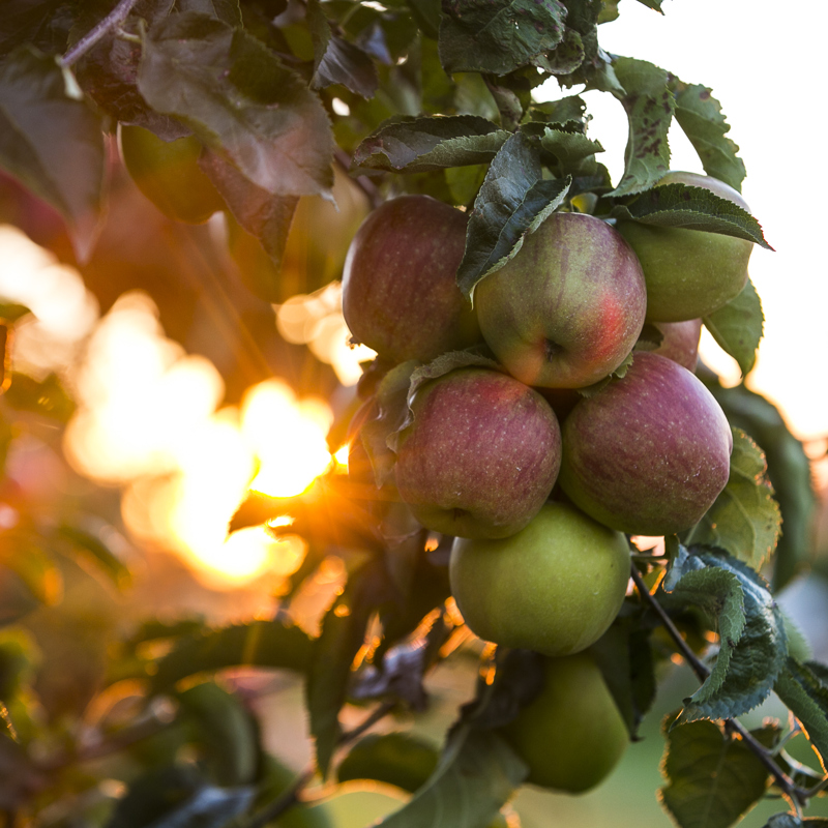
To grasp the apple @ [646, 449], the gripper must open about 0.068 m.
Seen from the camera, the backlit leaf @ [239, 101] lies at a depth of 0.377 m.
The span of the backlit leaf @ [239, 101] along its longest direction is 0.082 m.
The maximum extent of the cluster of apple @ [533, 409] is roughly 0.219 m.
